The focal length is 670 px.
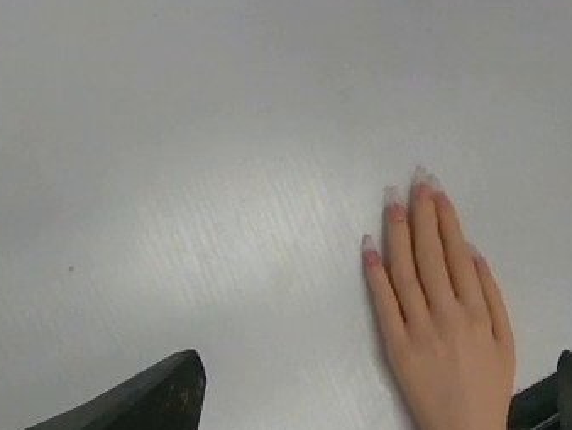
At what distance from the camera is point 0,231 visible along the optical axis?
0.366 m

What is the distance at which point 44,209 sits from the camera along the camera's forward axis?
37.2cm

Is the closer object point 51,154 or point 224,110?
point 51,154

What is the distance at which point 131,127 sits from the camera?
1.266ft

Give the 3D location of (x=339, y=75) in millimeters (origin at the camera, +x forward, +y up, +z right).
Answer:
(419, 85, 34)

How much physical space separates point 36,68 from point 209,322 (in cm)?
16.1

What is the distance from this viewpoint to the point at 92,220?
37.7cm

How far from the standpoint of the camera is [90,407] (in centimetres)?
11.1

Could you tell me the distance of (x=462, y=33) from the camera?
1.457 ft

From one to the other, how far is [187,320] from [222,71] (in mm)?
144

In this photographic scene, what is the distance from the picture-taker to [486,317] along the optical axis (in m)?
0.405

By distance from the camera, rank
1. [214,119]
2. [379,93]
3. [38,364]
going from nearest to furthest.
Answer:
[38,364], [214,119], [379,93]

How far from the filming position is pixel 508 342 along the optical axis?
0.412 metres

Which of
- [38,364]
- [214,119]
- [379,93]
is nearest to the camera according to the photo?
[38,364]

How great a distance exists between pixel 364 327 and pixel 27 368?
190 mm

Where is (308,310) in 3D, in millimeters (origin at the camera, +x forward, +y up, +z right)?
(404, -58, 14)

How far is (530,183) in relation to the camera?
451 mm

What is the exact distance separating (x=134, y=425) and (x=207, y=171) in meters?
0.288

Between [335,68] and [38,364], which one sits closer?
[38,364]

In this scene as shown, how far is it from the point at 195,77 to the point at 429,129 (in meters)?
0.149

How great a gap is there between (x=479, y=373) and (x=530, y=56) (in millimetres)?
224

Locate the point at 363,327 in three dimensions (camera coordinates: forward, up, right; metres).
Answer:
(0.412, -0.071, 0.048)

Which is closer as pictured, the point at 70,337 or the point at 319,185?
the point at 70,337
